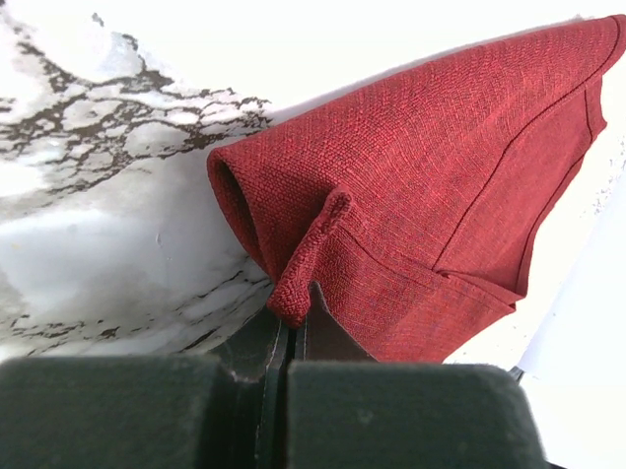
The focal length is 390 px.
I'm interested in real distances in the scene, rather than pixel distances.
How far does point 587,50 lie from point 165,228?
0.235m

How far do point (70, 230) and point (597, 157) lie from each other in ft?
1.479

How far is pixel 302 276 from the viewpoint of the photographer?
115mm

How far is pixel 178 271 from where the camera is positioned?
118mm

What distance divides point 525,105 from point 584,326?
517 millimetres

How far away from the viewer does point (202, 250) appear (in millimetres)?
120

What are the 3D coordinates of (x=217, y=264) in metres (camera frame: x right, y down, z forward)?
(-0.031, 0.010, 0.126)

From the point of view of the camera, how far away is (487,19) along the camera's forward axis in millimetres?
161

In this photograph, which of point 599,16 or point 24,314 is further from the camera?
point 599,16

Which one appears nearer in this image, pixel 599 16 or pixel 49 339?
pixel 49 339

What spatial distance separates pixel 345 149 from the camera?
0.126m

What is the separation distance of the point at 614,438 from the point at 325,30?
73.6cm

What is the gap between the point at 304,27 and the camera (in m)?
0.108

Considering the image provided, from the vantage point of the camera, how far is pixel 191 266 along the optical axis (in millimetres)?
120

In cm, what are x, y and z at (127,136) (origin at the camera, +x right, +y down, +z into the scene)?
(-4.4, -2.3, 9.1)

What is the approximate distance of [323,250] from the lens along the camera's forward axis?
14.5 centimetres

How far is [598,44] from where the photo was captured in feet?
0.697

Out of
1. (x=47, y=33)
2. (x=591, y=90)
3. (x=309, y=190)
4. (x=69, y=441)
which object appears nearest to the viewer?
(x=69, y=441)

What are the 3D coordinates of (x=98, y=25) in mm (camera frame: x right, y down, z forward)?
(-44, -42, 78)

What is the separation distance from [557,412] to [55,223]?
765 mm

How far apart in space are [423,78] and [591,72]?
0.492ft

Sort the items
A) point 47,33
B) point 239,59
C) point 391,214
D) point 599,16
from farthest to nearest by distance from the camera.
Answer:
point 599,16
point 391,214
point 239,59
point 47,33

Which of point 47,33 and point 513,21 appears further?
point 513,21
